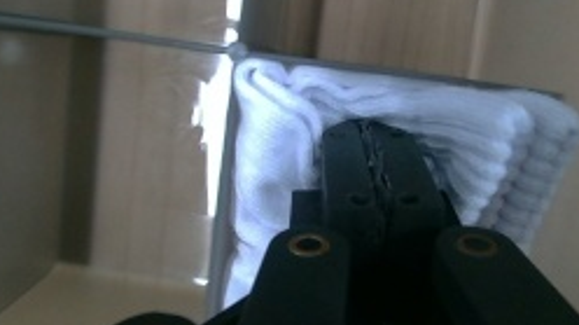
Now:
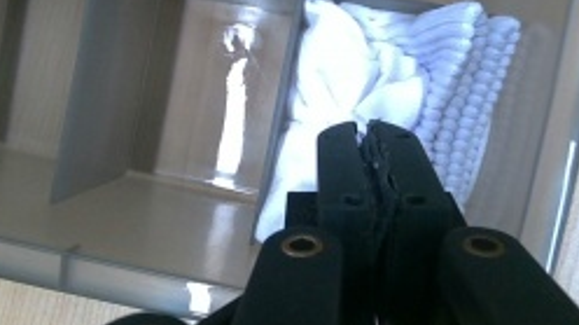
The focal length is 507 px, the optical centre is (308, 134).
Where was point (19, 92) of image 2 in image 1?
out of view
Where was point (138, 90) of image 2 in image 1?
[54, 169]
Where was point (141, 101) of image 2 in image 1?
[62, 179]
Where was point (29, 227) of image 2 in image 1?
out of view
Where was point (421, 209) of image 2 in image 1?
on the gripper
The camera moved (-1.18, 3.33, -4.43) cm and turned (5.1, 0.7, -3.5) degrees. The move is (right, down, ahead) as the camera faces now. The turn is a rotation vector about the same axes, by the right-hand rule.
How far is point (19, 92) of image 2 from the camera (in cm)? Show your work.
In image 1: out of view, so can't triangulate
Depth ≈ 18.9 cm
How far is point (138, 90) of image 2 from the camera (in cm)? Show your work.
In image 1: (54, 169)
Lens distortion: small
Corrected for the turn = (54, 169) rotated by (-5.1, -0.7, 3.5) degrees = (41, 199)
Parallax in y = 199 − 90 = 109 px
Pixels from centre = 199 − 134 = 65 px
Depth = (focal length × move down − pixels from centre × move ahead) ÷ parallax = (507 × 3.33 − 65 × (-4.43)) ÷ 109 = (1688.31 − (-287.95)) ÷ 109 = 1976.26 ÷ 109 = 18.1 cm
